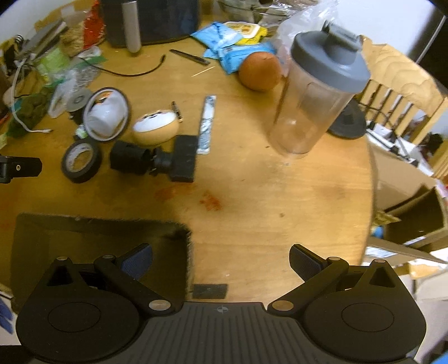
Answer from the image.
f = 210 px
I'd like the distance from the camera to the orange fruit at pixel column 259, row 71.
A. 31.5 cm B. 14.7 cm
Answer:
A
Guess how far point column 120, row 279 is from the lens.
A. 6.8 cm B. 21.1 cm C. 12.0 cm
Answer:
A
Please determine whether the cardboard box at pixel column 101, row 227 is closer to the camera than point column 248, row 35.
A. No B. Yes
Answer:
B
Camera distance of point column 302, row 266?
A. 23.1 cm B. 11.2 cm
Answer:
B
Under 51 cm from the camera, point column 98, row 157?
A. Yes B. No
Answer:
A
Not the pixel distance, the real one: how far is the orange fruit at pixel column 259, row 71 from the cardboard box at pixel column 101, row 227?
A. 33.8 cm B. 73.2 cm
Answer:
A
